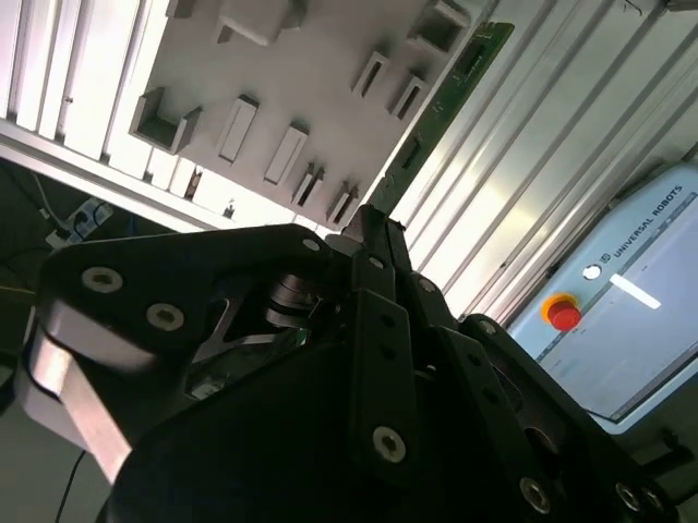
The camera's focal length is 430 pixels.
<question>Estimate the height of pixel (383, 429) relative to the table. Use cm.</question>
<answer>33.7 centimeters</answer>
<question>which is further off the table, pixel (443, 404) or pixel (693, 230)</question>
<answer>pixel (443, 404)</answer>
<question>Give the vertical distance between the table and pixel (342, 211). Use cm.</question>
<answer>1.9 centimeters</answer>
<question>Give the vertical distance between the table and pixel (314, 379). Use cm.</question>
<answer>32.4 centimeters</answer>
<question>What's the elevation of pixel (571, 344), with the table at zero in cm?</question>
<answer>3.5 centimeters</answer>
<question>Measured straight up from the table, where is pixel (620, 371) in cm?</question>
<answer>3.6 centimeters</answer>
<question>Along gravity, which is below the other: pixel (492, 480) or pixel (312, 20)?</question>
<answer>pixel (312, 20)</answer>
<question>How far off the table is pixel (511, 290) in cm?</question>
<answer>0.0 centimeters</answer>
